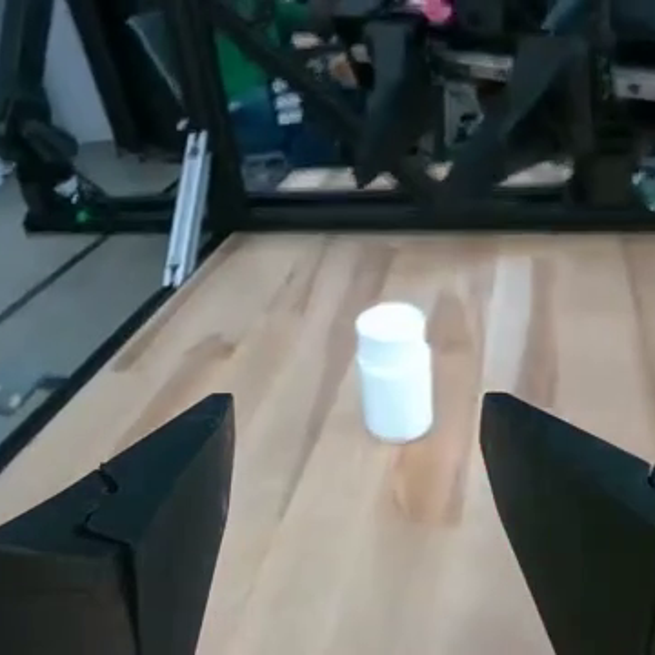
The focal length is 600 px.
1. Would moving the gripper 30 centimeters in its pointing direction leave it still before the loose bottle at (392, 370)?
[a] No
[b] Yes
a
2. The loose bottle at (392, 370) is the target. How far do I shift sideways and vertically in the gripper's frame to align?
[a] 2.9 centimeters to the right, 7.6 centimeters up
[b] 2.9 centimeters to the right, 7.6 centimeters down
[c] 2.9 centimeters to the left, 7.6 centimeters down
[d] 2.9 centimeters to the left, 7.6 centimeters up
b
